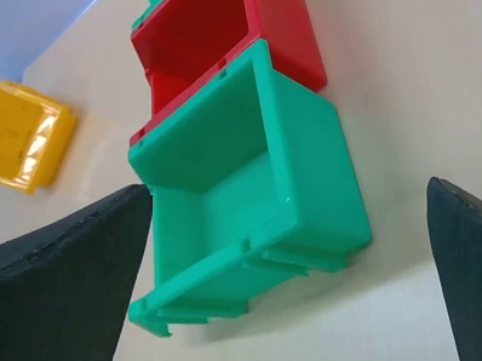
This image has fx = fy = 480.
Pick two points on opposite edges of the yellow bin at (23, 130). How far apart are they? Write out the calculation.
True span ≈ 13.0 cm
Opposite edges: (0, 183), (39, 93)
Span in the image = √((39 − 0)² + (183 − 93)²) = 98 px
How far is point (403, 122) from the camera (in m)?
0.284
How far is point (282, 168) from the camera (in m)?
0.236
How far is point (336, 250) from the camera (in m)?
0.267
